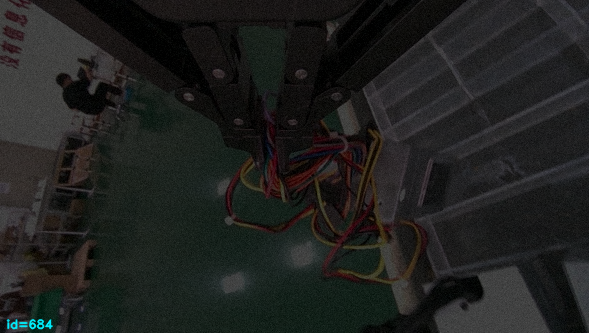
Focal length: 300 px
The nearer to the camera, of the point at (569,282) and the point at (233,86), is the point at (233,86).
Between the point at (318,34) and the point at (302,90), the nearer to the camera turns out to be the point at (318,34).
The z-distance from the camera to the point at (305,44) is 3.1 inches.
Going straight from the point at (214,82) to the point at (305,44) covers 1.2 inches.
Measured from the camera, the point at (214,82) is 3.6 inches away.
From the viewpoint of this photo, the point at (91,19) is 2.8 inches away.
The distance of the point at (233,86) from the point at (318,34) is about 1.3 inches.
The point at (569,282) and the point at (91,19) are 12.4 inches apart.
